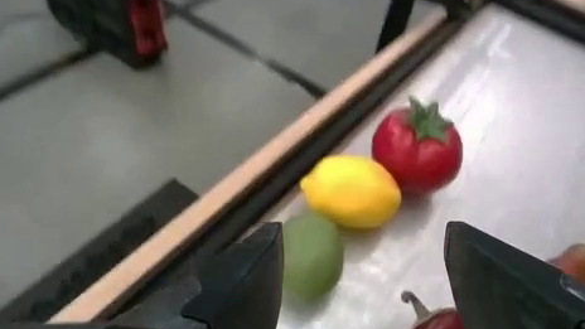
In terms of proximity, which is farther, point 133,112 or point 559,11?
point 133,112

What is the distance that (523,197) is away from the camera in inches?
13.51

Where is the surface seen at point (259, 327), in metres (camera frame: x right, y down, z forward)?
(-0.007, 0.033, 0.082)

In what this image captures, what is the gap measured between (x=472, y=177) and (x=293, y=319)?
0.205m

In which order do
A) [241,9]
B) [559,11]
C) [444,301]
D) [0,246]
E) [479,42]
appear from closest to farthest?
[444,301]
[479,42]
[559,11]
[0,246]
[241,9]

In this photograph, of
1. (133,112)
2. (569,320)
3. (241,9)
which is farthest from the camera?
(241,9)

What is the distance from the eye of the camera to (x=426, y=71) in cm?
44.6

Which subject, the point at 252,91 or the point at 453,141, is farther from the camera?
the point at 252,91

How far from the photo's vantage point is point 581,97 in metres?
0.448

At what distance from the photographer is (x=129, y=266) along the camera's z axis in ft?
0.857

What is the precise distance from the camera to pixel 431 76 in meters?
0.442

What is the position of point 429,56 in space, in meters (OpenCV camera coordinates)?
(0.158, -0.125, 0.460)

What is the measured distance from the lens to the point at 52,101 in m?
1.516

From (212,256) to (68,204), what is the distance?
3.826 ft

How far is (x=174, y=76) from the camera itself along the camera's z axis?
5.482ft

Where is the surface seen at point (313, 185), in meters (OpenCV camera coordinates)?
(0.015, 0.015, 0.286)

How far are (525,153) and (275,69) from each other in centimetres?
147.4

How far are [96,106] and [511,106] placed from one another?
1.449m

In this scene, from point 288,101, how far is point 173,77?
0.463 m

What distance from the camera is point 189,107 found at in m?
1.568

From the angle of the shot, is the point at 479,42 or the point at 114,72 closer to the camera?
the point at 479,42

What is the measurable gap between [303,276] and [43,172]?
1330 millimetres

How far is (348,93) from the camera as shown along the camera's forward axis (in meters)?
0.386
